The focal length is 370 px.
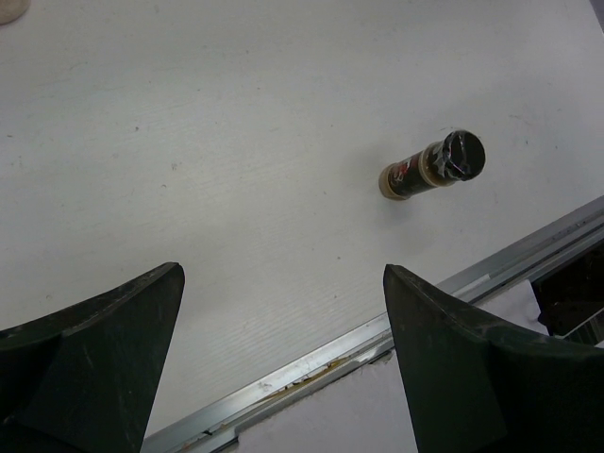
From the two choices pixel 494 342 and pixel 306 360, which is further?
pixel 306 360

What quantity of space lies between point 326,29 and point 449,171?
0.703ft

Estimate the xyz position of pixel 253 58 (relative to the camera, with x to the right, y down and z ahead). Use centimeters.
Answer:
(-4.1, -17.0, 36.4)

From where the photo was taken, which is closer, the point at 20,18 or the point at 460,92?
the point at 20,18

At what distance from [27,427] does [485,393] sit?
0.09m

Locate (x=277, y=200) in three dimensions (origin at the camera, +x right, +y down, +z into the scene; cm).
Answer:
(-1.6, -2.8, 35.2)

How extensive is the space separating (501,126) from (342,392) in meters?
0.37

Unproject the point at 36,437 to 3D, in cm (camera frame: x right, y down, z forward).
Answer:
(-5.0, 4.0, 7.1)

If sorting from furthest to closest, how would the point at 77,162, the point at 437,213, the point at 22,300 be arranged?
the point at 437,213 → the point at 77,162 → the point at 22,300

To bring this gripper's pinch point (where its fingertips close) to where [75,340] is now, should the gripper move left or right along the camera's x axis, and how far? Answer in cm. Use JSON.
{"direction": "left", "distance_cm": 4.2}

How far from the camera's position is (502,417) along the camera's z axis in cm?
6.5

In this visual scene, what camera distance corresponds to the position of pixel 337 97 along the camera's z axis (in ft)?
1.27

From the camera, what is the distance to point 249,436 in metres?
0.32

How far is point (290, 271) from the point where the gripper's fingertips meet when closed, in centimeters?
19.8

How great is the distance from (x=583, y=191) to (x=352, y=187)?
0.34 metres

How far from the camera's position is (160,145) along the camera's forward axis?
32.6 cm

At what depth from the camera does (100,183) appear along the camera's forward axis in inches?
12.08

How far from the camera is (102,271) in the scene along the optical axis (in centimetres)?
29.9

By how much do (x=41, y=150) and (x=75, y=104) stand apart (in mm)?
48

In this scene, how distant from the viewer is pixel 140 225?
1.024ft

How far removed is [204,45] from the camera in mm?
350

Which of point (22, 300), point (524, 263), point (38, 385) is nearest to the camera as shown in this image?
point (38, 385)

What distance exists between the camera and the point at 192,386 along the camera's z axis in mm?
308

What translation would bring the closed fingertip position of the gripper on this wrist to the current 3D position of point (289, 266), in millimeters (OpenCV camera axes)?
(0, 17, 198)

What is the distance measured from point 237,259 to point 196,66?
7.25 inches

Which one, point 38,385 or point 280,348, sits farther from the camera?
point 280,348

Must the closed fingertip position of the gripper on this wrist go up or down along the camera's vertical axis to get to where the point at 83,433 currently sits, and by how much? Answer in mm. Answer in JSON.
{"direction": "down", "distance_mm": 29}
